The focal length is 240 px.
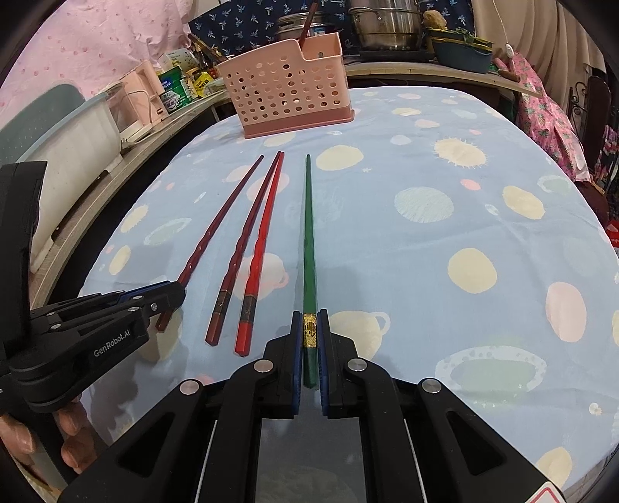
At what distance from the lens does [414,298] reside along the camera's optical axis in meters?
0.129

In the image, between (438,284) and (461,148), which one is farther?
(461,148)

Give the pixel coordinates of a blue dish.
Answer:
(460, 54)

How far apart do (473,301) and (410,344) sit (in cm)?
4.7

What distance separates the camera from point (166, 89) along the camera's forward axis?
0.601 meters

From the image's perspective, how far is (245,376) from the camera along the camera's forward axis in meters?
0.070

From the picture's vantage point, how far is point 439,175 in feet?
0.621

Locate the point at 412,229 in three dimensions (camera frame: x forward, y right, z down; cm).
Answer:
(16.0, 7.2, -2.2)

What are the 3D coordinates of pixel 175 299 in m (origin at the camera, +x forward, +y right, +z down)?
(0.156, -0.101, 0.029)

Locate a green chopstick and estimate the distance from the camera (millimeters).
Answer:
[308,232], 175 millimeters

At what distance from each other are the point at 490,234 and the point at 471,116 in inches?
10.83

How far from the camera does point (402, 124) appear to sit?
26.8cm

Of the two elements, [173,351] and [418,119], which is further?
[418,119]

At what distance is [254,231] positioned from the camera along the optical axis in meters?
0.198

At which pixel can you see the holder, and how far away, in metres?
(286,92), 0.284 metres

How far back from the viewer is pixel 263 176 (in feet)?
0.832

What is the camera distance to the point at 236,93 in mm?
296

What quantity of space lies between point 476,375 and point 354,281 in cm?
9.3

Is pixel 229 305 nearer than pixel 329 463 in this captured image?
No

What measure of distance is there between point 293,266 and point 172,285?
0.305ft
